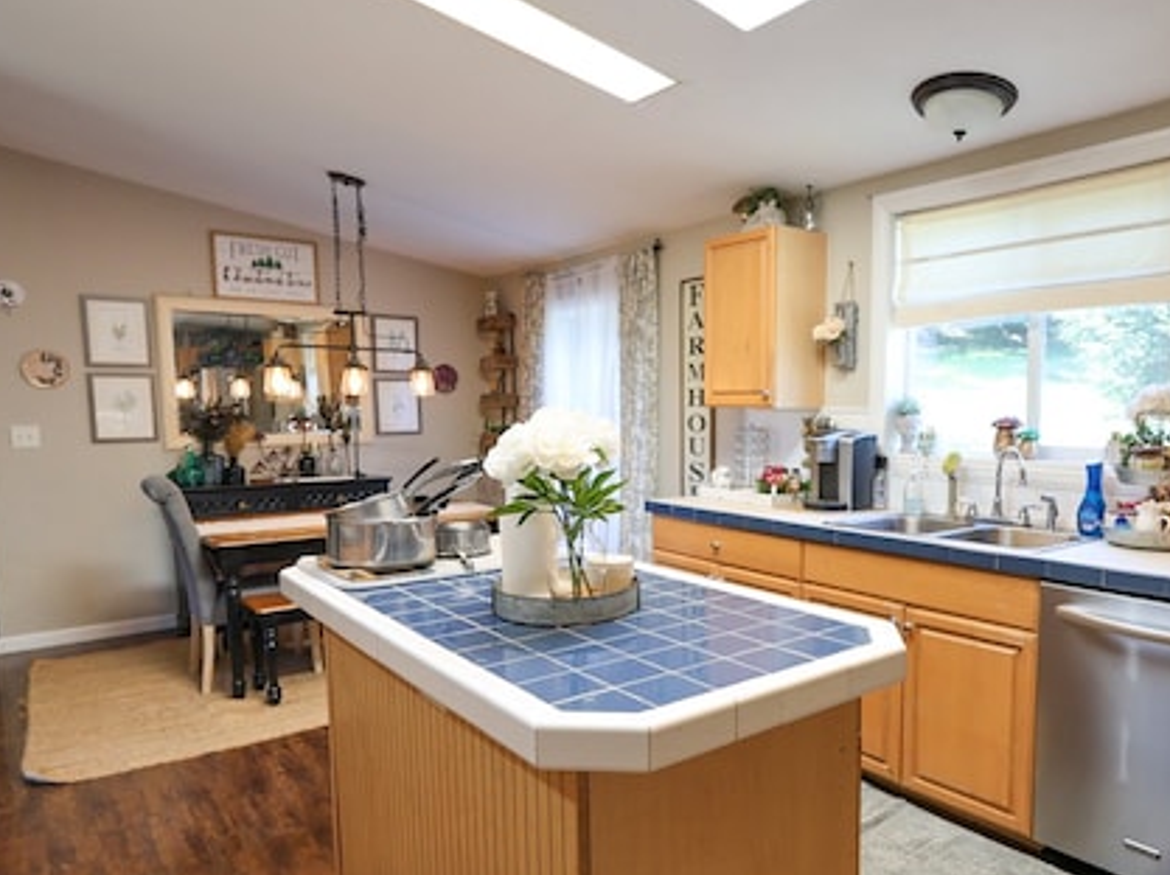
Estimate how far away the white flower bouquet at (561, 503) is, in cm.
151.7
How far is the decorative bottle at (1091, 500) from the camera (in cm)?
263.9
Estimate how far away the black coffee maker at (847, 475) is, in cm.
328.6
